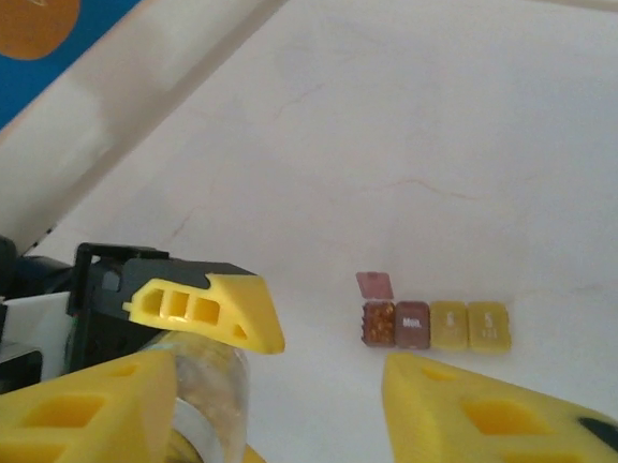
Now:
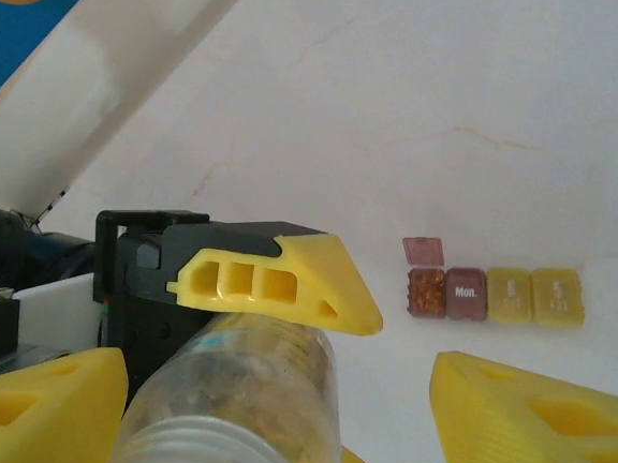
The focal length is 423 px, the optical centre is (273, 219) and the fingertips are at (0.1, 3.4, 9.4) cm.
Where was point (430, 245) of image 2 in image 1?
[380, 280]
